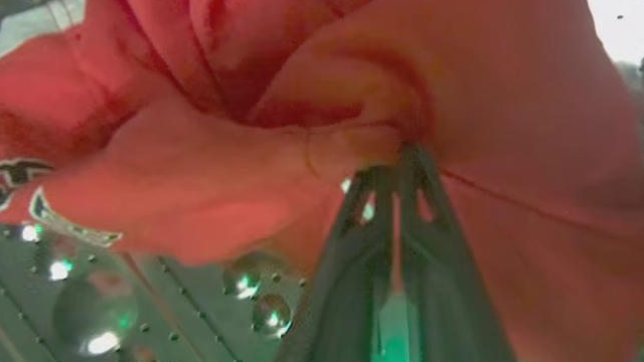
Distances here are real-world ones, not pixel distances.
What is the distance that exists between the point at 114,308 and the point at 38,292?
1.22 inches

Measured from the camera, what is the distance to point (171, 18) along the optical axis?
18.0cm

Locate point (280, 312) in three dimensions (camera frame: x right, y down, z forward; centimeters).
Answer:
(-1.6, 5.2, 20.8)

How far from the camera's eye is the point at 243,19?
0.174m

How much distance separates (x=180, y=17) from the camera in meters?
0.180

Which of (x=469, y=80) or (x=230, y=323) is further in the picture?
(x=230, y=323)

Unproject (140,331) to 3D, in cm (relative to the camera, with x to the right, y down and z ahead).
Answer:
(-7.2, 6.0, 21.9)

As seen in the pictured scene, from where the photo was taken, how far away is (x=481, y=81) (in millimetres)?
126

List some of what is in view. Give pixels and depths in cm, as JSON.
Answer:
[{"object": "bunched plain red garment", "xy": [330, 81], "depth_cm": 13.6}]

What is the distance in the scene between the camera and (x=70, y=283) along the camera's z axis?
0.225 m

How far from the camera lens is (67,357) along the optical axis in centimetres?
21.9

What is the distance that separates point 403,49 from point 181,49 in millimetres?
85

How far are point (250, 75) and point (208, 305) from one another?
9.7cm

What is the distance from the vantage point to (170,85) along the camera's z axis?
17.8 cm

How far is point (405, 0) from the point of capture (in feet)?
0.423

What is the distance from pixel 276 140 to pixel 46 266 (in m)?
0.144

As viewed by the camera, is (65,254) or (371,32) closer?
(371,32)
